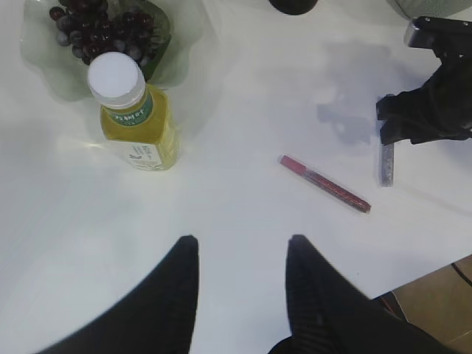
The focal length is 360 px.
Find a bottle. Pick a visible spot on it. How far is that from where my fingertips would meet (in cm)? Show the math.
Where the fingertips would meet: pixel (243, 260), depth ≈ 12.0 cm
Bottle: pixel (136, 122), depth ≈ 32.2 cm
Ahead = object depth - fingertip depth = 32.2 - 12.0 = 20.2 cm
Right of the fingertips ≈ -9.1 cm
Down from the fingertips ≈ -6.9 cm
Straight-line distance = √(ahead² + right² + down²) = √(20.2² + (-9.1)² + (-6.9)²) = 23.2 cm
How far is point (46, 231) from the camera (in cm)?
44.2
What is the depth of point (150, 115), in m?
0.329
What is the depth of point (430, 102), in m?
0.357
